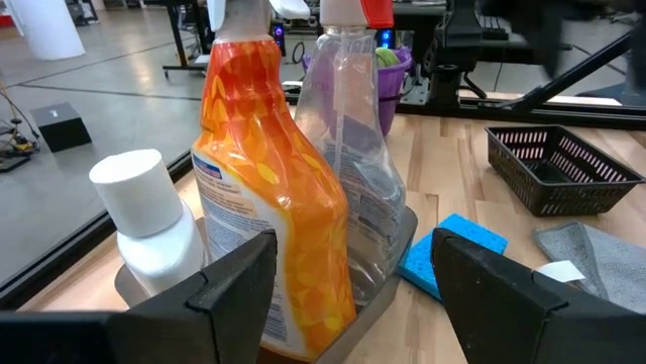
Query: Please state the horizontal and vertical adjustment that aligns the gripper's axis with the pink-trigger spray bottle at (337,114). In mm, please. A rough figure will do. Count right and up as positive.
Result: [-3, +25]
Query: How much left-right adjustment before the fingers are lined up with the white bottle at (163,251) (mm)? A rough figure will do. Count right as positive.
Result: -77
Query: Depth to the white bottle at (163,251), please. In mm, please. A rough figure will do.
Result: 133
